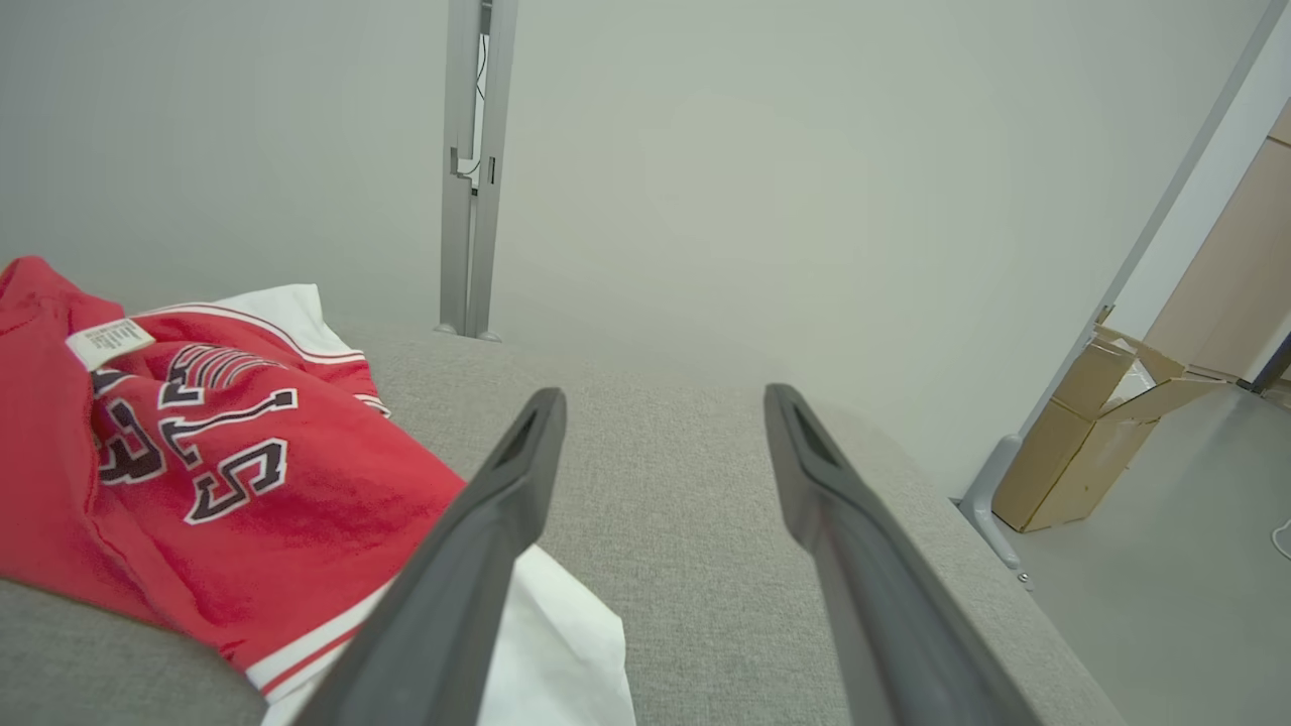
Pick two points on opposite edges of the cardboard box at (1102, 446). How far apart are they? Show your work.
Real size ≈ 42.6 cm
Endpoints: (1053, 524), (1161, 354)
Size in the image = √((1161 - 1053)² + (524 - 354)²) = 201 px
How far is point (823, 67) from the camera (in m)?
0.645
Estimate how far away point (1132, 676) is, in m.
0.789
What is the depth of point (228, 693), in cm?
18.0
